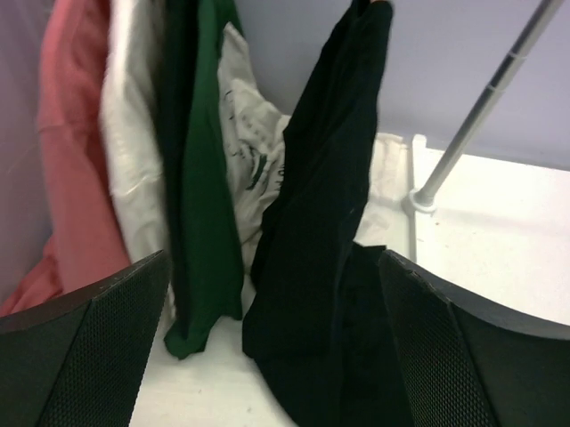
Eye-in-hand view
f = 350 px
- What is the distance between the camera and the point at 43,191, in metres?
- 0.466 metres
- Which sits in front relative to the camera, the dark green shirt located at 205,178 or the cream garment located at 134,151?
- the cream garment
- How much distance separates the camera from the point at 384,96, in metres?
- 0.704 metres
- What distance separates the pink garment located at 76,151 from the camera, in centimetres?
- 22.0 centimetres
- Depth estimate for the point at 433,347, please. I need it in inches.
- 3.9 inches
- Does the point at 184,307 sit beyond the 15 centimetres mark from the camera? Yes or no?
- yes
